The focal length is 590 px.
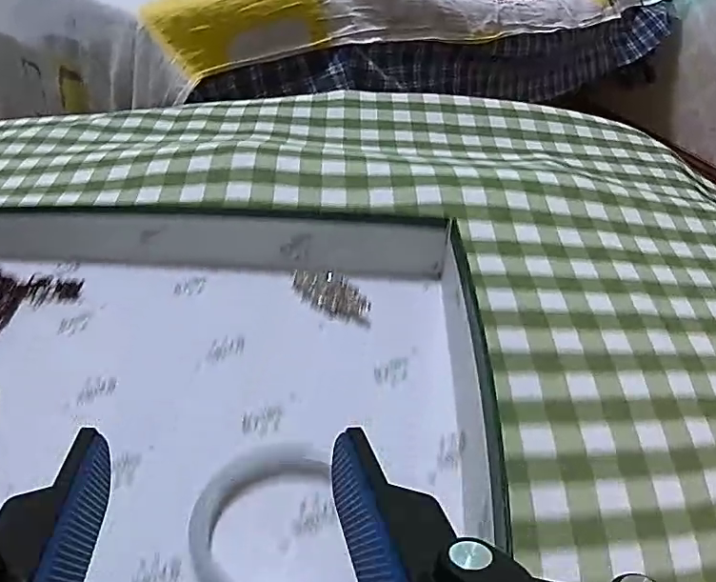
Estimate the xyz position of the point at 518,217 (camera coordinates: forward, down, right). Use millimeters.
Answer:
(351, -44, 100)

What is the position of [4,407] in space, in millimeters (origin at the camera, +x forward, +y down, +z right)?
(216, 51, -150)

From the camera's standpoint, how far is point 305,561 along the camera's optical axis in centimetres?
18.3

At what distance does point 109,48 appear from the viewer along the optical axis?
1.819 ft

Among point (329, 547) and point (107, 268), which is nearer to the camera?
point (329, 547)

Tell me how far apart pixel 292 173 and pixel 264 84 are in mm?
301

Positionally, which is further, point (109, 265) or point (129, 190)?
point (129, 190)

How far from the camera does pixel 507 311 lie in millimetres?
291

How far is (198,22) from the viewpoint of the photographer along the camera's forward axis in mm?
535

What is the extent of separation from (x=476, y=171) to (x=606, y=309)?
131 mm

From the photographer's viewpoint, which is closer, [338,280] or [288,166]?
[338,280]

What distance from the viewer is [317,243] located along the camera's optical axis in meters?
0.290

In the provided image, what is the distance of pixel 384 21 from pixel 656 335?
55.9cm

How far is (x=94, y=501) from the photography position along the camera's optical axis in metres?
0.092

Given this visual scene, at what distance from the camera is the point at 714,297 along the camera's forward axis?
31.5cm

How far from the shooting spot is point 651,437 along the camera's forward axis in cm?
23.5

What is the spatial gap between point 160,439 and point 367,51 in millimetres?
595

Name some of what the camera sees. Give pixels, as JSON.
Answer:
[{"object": "white bangle", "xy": [280, 532]}]
